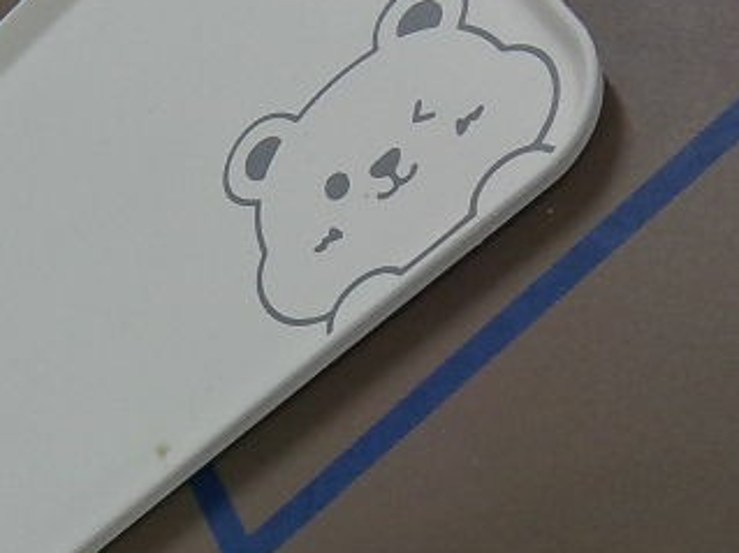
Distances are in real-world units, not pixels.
Q: distance between point <63, 119> and point <515, 77>?
Answer:
21.2 centimeters
Range to point <246, 315>?
Answer:
34.7 centimeters
What is the distance between point <149, 542> and point <242, 218>, measured point to point?
Answer:
11.2 centimeters
How far is point <63, 119> from me, looking through this camera?
Answer:
45.5 centimeters
